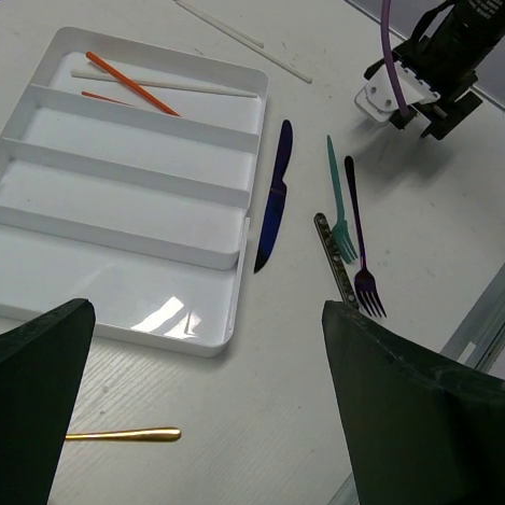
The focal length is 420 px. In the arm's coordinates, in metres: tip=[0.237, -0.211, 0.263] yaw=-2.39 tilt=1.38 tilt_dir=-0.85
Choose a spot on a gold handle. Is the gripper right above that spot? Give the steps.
Gold handle: pixel (158, 433)
Where the gripper would land: (172, 415)
Offset right in the image ≈ -0.011 m
Offset up in the image ≈ -0.015 m
Image right, in the arm's axes = (cos(yaw), sin(yaw)) = (cos(-2.39), sin(-2.39)) = (-0.731, -0.683)
Image up, in the arm's axes = (-sin(yaw), cos(yaw)) = (0.683, -0.731)
Move = offset right · image right + offset up · image up = -0.011 · (-0.731, -0.683) + (-0.015) · (0.683, -0.731) = (-0.002, 0.018) m
Goal = tip + move = (0.237, -0.211) + (-0.002, 0.018) = (0.235, -0.193) m
Length of the move = √((-0.002)² + 0.018²) = 0.018 m
Lined up (within 0.02 m)? 0.018 < 0.02, so yes
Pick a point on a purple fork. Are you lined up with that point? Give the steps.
Purple fork: pixel (364, 280)
Where the gripper would land: (172, 415)
Offset right in the image ≈ 0.195 m
Offset up in the image ≈ 0.141 m
Image right, in the arm's axes = (cos(yaw), sin(yaw)) = (cos(-2.39), sin(-2.39)) = (-0.731, -0.683)
Image up, in the arm's axes = (-sin(yaw), cos(yaw)) = (0.683, -0.731)
Move = offset right · image right + offset up · image up = 0.195 · (-0.731, -0.683) + 0.141 · (0.683, -0.731) = (-0.046, -0.236) m
Goal = tip + move = (0.237, -0.211) + (-0.046, -0.236) = (0.191, -0.447) m
Length of the move = √((-0.046)² + (-0.236)²) = 0.240 m
Lined up (within 0.02 m)? 0.240 ≥ 0.02, so no
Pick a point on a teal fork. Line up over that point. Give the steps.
Teal fork: pixel (340, 232)
Where the gripper would land: (172, 415)
Offset right in the image ≈ 0.174 m
Offset up in the image ≈ 0.198 m
Image right, in the arm's axes = (cos(yaw), sin(yaw)) = (cos(-2.39), sin(-2.39)) = (-0.731, -0.683)
Image up, in the arm's axes = (-sin(yaw), cos(yaw)) = (0.683, -0.731)
Move = offset right · image right + offset up · image up = 0.174 · (-0.731, -0.683) + 0.198 · (0.683, -0.731) = (0.008, -0.264) m
Goal = tip + move = (0.237, -0.211) + (0.008, -0.264) = (0.245, -0.475) m
Length of the move = √(0.008² + (-0.264)²) = 0.264 m
Lined up already (within 0.02 m)? 0.264 ≥ 0.02, so no
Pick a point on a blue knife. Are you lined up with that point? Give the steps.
Blue knife: pixel (278, 188)
Where the gripper would land: (172, 415)
Offset right in the image ≈ 0.105 m
Offset up in the image ≈ 0.248 m
Image right, in the arm's axes = (cos(yaw), sin(yaw)) = (cos(-2.39), sin(-2.39)) = (-0.731, -0.683)
Image up, in the arm's axes = (-sin(yaw), cos(yaw)) = (0.683, -0.731)
Move = offset right · image right + offset up · image up = 0.105 · (-0.731, -0.683) + 0.248 · (0.683, -0.731) = (0.093, -0.253) m
Goal = tip + move = (0.237, -0.211) + (0.093, -0.253) = (0.330, -0.464) m
Length of the move = √(0.093² + (-0.253)²) = 0.270 m
Lined up (within 0.02 m)? 0.270 ≥ 0.02, so no
